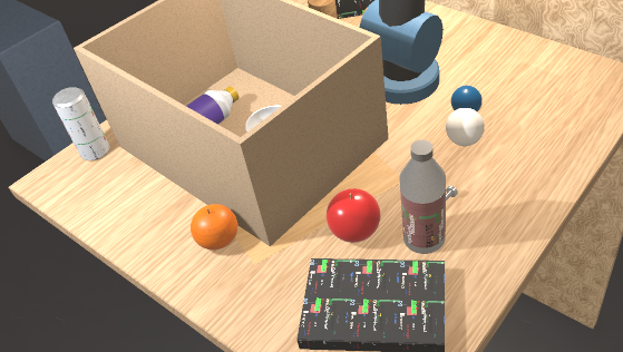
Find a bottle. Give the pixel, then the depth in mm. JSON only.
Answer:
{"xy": [422, 201], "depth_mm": 906}

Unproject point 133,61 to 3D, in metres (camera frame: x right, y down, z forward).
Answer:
(-0.312, -0.202, 1.192)

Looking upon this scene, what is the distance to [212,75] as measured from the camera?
134.3cm

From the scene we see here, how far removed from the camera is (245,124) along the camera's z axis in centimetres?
125.5

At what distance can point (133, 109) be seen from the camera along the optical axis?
1.092m

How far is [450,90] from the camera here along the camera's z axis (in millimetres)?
1249

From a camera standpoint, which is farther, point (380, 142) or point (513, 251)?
point (380, 142)

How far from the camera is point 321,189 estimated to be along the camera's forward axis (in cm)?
108.5

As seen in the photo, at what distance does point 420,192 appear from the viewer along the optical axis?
35.28 inches

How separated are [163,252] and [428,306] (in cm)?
43.0

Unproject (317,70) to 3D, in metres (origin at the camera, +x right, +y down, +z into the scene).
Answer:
(0.010, -0.190, 1.188)

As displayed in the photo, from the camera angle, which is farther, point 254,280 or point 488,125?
point 488,125

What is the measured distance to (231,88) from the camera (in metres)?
1.263

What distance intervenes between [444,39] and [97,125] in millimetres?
704

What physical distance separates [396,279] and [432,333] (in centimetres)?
10.1

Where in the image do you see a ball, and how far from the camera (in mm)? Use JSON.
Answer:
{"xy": [466, 98], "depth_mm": 1151}

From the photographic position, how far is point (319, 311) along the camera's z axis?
92.1 cm

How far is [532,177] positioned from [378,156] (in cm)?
26.5
